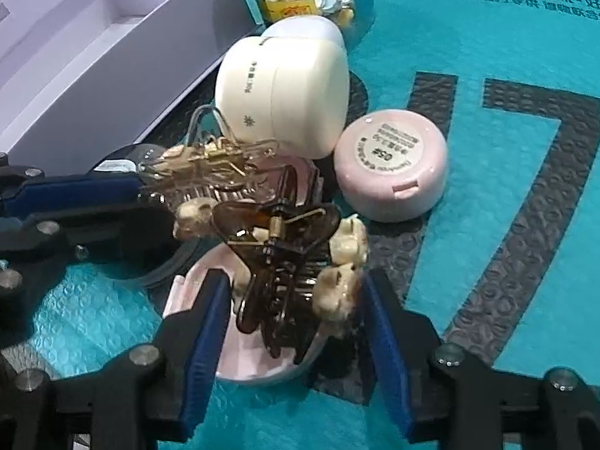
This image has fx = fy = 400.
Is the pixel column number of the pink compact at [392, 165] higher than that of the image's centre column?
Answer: yes
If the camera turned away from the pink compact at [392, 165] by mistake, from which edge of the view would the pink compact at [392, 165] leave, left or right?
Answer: right
